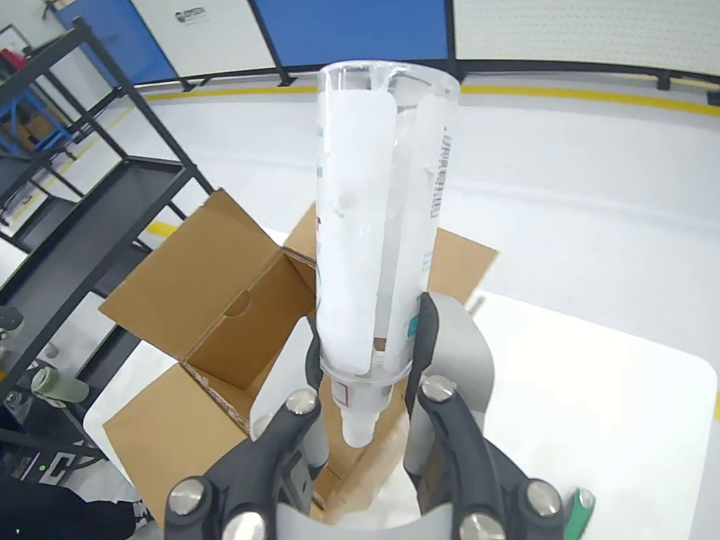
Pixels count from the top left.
Which direction, right or left in the image, do you nudge the white bottle @ x=383, y=115 to move it farther from the green ratchet?
Left.
If the white bottle @ x=383, y=115 were nudged slightly to the left from the camera's view, would the white bottle @ x=383, y=115 and the green ratchet end up closer together or further apart?
Further apart.
If the true camera distance of the green ratchet were mistakenly recorded as the distance of the white bottle @ x=383, y=115, would the recorded value for the white bottle @ x=383, y=115 be too low or too high?
Too high.
